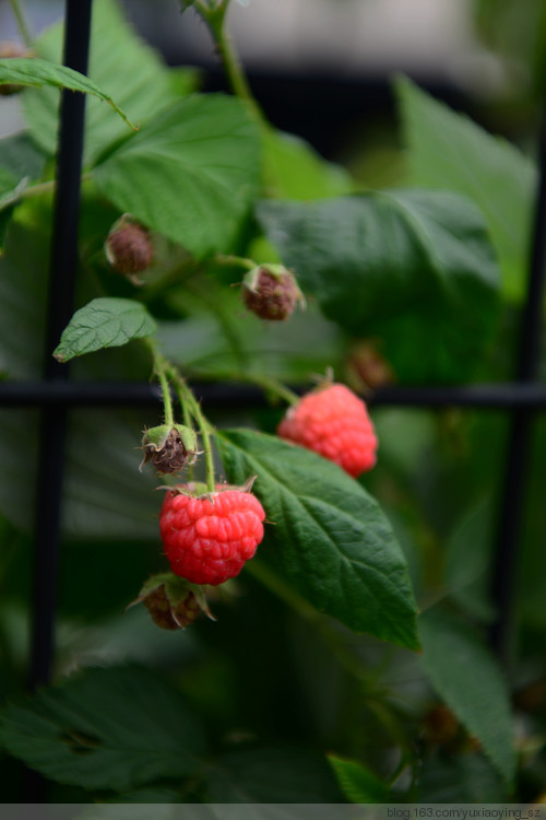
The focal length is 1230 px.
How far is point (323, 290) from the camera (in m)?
0.254
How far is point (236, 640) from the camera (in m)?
0.304
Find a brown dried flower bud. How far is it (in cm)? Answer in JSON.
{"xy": [173, 601], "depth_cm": 22.3}
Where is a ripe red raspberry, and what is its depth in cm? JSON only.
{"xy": [211, 534], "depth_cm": 21.2}
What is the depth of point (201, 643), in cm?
31.8
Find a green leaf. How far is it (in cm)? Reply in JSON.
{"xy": [398, 273], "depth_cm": 25.8}
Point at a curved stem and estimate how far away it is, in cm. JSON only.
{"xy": [185, 403], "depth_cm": 22.5}
